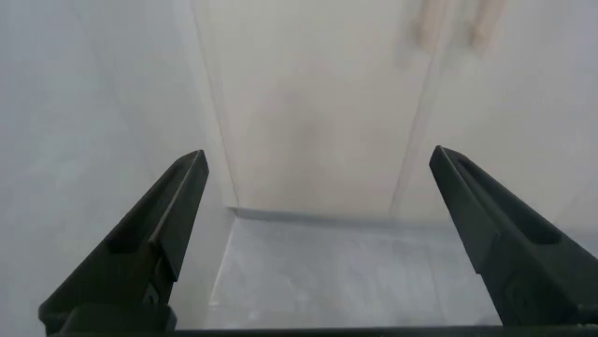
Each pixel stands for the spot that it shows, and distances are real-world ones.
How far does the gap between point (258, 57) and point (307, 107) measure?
0.408 feet

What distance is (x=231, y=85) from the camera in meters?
0.550

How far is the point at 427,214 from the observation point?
753mm

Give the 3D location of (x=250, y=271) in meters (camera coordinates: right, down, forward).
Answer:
(-0.121, 0.252, 0.776)

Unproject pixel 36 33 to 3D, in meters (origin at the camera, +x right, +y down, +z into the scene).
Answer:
(-0.218, -0.115, 0.254)

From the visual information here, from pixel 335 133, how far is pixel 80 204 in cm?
43.2

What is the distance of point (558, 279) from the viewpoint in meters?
0.070

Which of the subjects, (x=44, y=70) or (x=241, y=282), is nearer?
(x=44, y=70)

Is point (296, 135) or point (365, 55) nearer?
point (365, 55)

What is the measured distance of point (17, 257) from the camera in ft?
0.820

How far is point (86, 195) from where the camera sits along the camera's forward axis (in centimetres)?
31.7

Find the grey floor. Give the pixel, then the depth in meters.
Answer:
(355, 271), 0.779 meters

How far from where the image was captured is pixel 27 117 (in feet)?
0.820

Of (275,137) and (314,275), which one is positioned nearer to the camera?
(275,137)

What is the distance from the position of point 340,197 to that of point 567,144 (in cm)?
46.2

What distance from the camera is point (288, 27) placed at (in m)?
0.478

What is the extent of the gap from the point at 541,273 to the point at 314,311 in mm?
698

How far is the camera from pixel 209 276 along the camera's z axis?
0.708m
